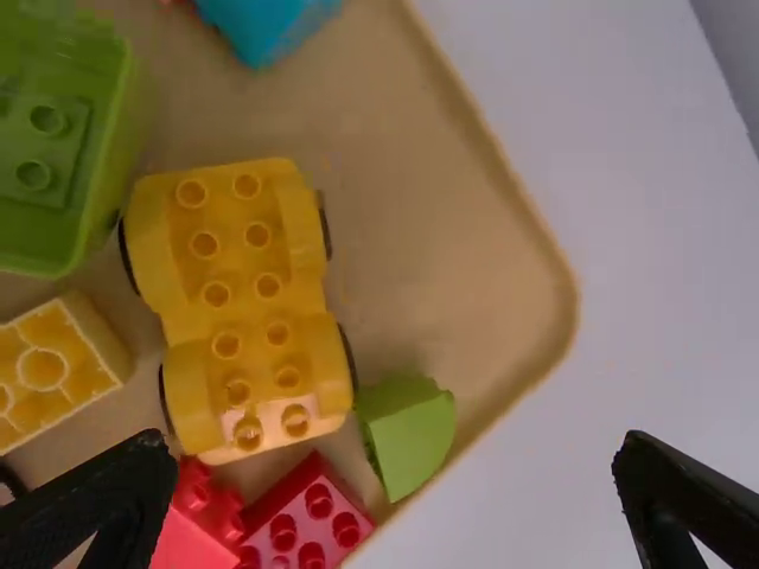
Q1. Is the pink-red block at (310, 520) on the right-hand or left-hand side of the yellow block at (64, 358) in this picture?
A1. Right

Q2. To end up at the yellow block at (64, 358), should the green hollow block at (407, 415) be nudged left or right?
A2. Left

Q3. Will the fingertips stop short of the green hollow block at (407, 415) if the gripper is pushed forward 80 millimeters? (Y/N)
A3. N

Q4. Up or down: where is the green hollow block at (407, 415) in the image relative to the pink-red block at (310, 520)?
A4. Up

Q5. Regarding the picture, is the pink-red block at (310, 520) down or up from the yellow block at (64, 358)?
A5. Down

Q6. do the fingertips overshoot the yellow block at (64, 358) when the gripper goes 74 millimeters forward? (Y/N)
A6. Y

